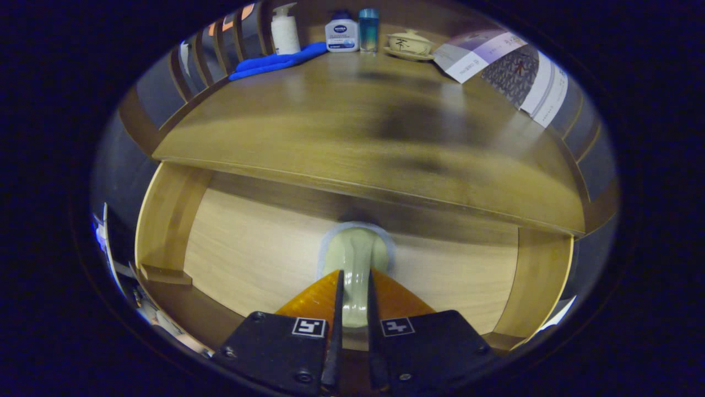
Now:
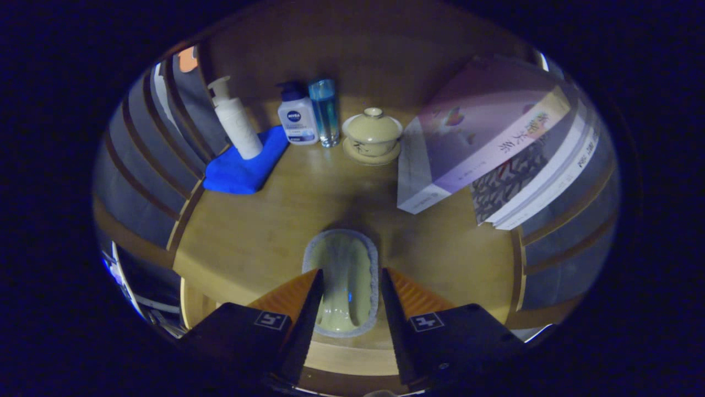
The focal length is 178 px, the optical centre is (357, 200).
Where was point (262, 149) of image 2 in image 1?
[301, 51]
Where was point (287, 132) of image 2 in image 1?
[329, 41]
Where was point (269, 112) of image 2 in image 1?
[312, 34]
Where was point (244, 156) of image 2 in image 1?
[282, 53]
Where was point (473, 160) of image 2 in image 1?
[491, 43]
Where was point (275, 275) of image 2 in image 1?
[310, 101]
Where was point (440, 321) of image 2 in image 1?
on the gripper
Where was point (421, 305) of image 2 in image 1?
on the gripper
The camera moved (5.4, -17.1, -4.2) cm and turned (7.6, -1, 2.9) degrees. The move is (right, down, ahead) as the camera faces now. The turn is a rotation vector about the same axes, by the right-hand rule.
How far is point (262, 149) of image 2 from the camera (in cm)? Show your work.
Same point in image 1: (301, 51)
Lens distortion: too large to triangulate
Estimated depth ≈ 26.7 cm
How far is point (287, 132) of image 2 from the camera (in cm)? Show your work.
Same point in image 1: (329, 41)
Lens distortion: too large to triangulate
Estimated depth ≈ 26.2 cm
